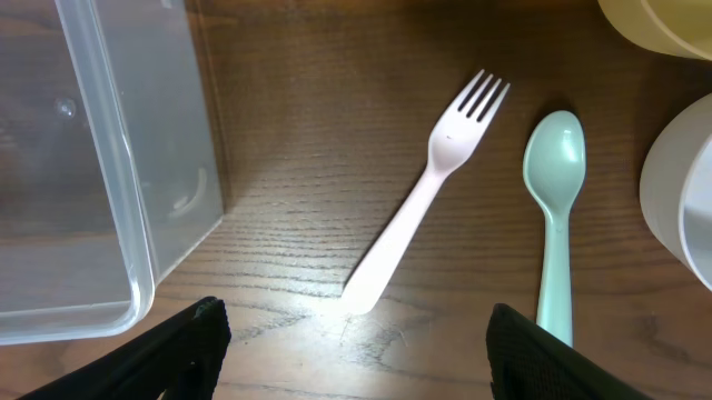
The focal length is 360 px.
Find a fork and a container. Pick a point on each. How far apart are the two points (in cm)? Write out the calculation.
Fork: pixel (463, 122), depth ~ 19.9 cm
Container: pixel (70, 118), depth ~ 21.6 cm
Difference across the image ~ 23.2 cm
Depth difference = 21.6 - 19.9 = 1.7 cm
Total distance = sqrt(difference across the image**2 + depth difference**2) = sqrt(23.2**2 + 1.7**2) = 23.3 cm
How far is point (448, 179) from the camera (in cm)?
21.1
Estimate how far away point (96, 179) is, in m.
0.225
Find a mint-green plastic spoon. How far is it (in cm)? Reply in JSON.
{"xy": [554, 155], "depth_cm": 19.4}
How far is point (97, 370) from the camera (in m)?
0.062
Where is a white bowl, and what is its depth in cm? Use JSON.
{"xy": [675, 178], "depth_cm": 16.7}
